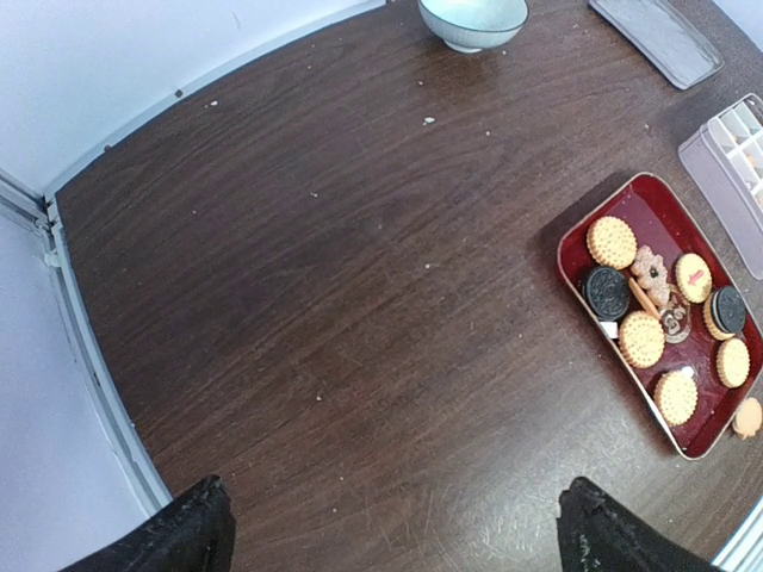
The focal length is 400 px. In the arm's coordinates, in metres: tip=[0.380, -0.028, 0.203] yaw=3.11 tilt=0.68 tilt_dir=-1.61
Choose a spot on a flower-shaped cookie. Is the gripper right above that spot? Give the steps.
Flower-shaped cookie: pixel (650, 271)
Where the gripper would land: (392, 438)
Gap right in the image ≈ 0.229 m
Gap up in the image ≈ 0.130 m
Image right, in the arm's axes = (cos(yaw), sin(yaw)) = (cos(3.11), sin(3.11)) = (-1.000, 0.032)
Image up, in the arm's axes = (-sin(yaw), cos(yaw)) = (-0.032, -1.000)
Move = gap right × image right + gap up × image up = 0.229 × (-1.000, 0.032) + 0.130 × (-0.032, -1.000) = (-0.233, -0.123) m
Goal = tip + move = (0.380, -0.028) + (-0.233, -0.123) = (0.147, -0.151) m
Distance to move = √((-0.233)² + (-0.123)²) = 0.263 m
Lined up (within 0.02 m)? 0.263 ≥ 0.02, so no
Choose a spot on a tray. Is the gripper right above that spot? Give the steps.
Tray: pixel (645, 203)
Where the gripper would land: (392, 438)
Gap right in the image ≈ 0.246 m
Gap up in the image ≈ 0.203 m
Image right, in the arm's axes = (cos(yaw), sin(yaw)) = (cos(3.11), sin(3.11)) = (-1.000, 0.032)
Image up, in the arm's axes = (-sin(yaw), cos(yaw)) = (-0.032, -1.000)
Move = gap right × image right + gap up × image up = 0.246 × (-1.000, 0.032) + 0.203 × (-0.032, -1.000) = (-0.252, -0.195) m
Goal = tip + move = (0.380, -0.028) + (-0.252, -0.195) = (0.128, -0.223) m
Distance to move = √((-0.252)² + (-0.195)²) = 0.319 m
Lined up (within 0.02 m)? 0.319 ≥ 0.02, so no
